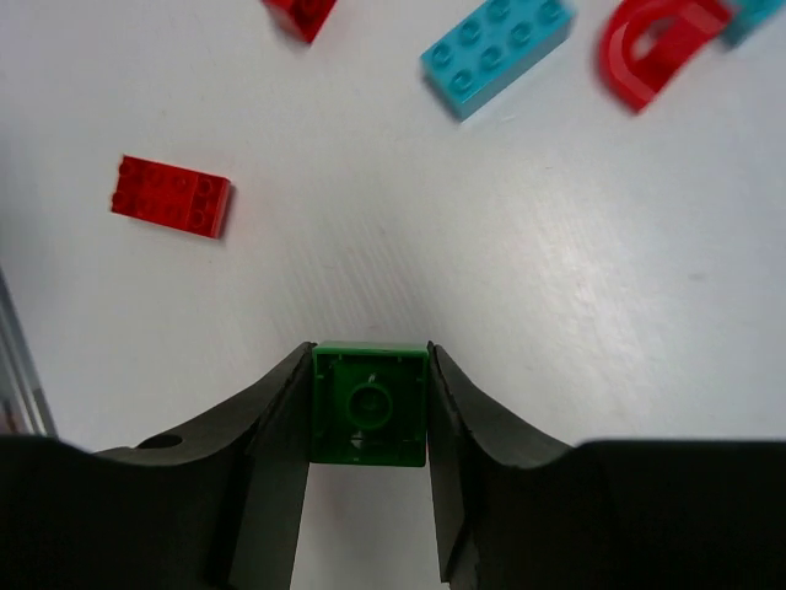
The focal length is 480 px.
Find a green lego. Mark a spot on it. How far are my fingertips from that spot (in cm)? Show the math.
Where the fingertips would meet: at (372, 355), depth: about 14.9 cm
Green lego: at (369, 416), depth: about 13.6 cm
Ahead = object depth - fingertip depth = 13.6 - 14.9 = -1.3 cm
Right of the fingertips: about -0.1 cm
Down from the fingertips: about 1.6 cm
Total distance = sqrt(ahead^2 + right^2 + down^2) = sqrt((-1.3)^2 + (-0.1)^2 + 1.6^2) = 2.1 cm
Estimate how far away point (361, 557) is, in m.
0.245
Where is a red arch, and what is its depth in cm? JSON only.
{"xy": [651, 43], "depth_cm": 21.6}
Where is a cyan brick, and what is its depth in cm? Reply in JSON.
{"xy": [498, 52], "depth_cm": 21.3}
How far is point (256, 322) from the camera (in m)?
0.258
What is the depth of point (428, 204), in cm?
24.0
